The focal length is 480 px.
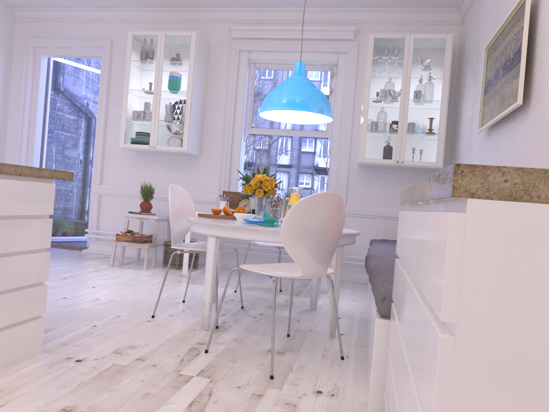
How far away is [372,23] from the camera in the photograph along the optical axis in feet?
16.9

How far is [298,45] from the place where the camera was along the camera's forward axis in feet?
17.3

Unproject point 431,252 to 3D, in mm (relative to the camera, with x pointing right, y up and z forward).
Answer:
(255, -76, 770)

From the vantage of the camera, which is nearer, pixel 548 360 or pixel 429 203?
pixel 548 360

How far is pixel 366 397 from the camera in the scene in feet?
6.43

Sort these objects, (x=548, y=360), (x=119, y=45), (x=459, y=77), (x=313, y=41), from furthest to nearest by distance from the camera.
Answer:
(x=119, y=45), (x=313, y=41), (x=459, y=77), (x=548, y=360)

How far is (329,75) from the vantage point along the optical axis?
537cm

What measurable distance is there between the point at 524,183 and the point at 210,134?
5.05 metres

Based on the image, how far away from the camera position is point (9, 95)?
6.00 m

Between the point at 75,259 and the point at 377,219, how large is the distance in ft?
10.7

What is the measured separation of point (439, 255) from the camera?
0.69 m

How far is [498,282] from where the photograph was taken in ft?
2.03

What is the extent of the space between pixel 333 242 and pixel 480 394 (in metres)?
1.68

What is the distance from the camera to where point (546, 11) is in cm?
240

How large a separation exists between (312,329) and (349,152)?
2649 mm

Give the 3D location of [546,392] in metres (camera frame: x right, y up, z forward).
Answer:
(0.35, -0.24, 0.61)

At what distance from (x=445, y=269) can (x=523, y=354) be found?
144 millimetres

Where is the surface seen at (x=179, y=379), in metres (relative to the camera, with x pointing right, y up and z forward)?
(-0.40, -0.73, 2.00)

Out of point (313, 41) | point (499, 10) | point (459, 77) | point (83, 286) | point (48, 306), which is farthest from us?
point (313, 41)

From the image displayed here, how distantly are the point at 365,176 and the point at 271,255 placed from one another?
1.34m

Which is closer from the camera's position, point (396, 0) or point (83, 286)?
point (83, 286)

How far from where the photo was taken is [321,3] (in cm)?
508

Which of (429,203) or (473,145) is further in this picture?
(473,145)
